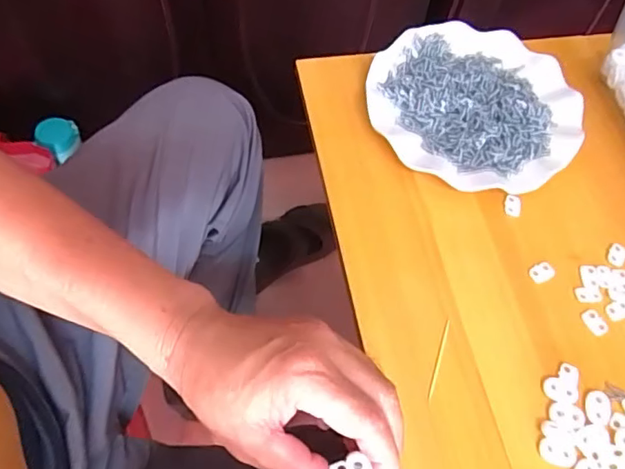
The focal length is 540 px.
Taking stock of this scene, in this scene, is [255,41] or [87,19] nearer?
[87,19]

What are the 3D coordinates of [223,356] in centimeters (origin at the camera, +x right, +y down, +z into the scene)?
(-4.7, 6.5, 29.1)

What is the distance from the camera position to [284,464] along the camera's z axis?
29.0cm

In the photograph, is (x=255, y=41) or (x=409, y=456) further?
(x=255, y=41)

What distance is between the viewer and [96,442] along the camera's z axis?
41.7 centimetres

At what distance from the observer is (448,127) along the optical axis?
0.466m

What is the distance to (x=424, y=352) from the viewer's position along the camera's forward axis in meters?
0.381

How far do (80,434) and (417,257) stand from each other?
0.278 meters

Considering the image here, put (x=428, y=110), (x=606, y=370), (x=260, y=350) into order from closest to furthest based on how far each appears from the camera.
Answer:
(x=260, y=350)
(x=606, y=370)
(x=428, y=110)

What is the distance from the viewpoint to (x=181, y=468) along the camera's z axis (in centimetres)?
47.1

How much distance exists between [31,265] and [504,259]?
32.8 centimetres

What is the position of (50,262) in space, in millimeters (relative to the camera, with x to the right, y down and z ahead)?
(-154, 16, 320)

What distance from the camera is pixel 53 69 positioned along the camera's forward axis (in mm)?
752

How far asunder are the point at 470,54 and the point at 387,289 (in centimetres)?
25.6

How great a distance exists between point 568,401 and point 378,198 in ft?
0.661

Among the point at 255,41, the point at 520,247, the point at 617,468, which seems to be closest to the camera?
the point at 617,468

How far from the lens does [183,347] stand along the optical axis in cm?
30.2

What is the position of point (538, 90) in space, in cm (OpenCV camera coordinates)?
(20.7, -13.2, 49.8)

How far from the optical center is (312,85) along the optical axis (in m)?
0.506

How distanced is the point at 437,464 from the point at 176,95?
0.383m

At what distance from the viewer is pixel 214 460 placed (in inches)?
18.96

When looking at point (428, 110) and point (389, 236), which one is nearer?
point (389, 236)

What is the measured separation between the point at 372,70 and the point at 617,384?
31.5 centimetres
